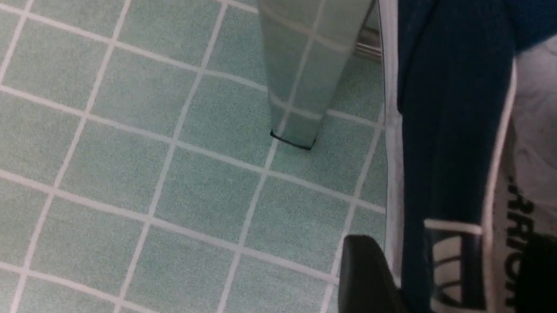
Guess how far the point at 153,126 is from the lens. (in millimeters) 239 millimeters
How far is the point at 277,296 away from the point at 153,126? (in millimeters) 104 millimeters
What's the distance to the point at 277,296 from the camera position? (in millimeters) 231 millimeters
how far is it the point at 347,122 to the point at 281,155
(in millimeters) 37 millimeters
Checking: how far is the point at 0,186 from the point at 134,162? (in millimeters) 67 millimeters
